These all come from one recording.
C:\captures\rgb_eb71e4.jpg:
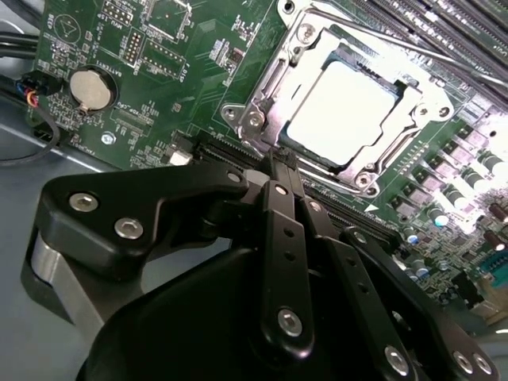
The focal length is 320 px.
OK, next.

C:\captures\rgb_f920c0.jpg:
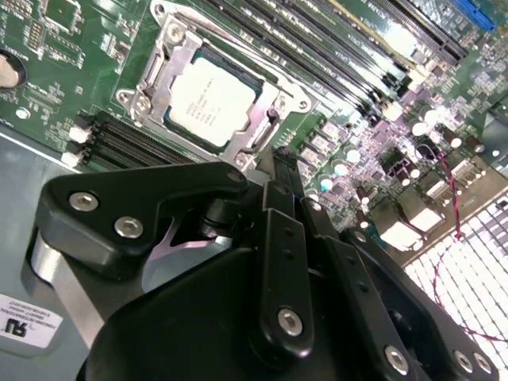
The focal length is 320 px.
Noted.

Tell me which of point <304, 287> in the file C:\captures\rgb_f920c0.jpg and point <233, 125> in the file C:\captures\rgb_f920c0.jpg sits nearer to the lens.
point <304, 287> in the file C:\captures\rgb_f920c0.jpg

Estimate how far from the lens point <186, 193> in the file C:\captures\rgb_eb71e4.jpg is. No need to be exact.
93 millimetres

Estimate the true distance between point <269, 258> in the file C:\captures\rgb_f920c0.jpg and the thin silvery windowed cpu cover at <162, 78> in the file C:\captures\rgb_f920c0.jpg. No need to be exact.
140 millimetres

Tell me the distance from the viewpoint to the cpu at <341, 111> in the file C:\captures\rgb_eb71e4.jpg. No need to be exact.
153 millimetres

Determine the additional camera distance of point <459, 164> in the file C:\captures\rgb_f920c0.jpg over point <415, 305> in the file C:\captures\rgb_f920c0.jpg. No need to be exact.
99 millimetres

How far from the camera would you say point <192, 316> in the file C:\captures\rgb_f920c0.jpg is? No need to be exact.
63 millimetres

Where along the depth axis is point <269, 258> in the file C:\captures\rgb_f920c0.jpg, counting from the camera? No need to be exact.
78 millimetres

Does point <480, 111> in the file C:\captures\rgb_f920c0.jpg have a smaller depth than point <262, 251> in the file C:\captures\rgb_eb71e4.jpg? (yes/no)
no

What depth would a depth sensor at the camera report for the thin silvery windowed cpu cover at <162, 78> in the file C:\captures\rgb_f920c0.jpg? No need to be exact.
179 millimetres

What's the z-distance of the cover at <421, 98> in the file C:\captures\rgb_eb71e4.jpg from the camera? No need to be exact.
152 millimetres

